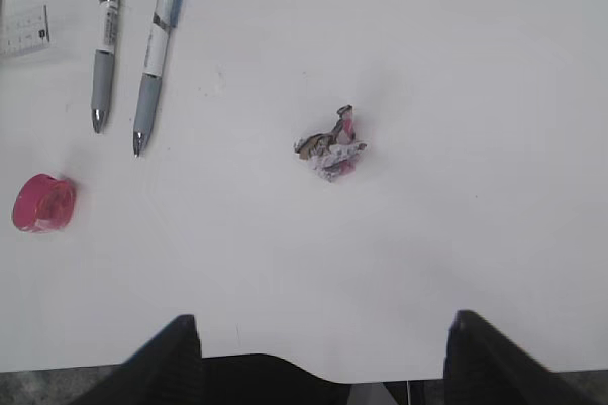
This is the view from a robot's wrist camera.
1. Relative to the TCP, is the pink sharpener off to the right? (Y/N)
N
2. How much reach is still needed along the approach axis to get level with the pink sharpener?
8.6 inches
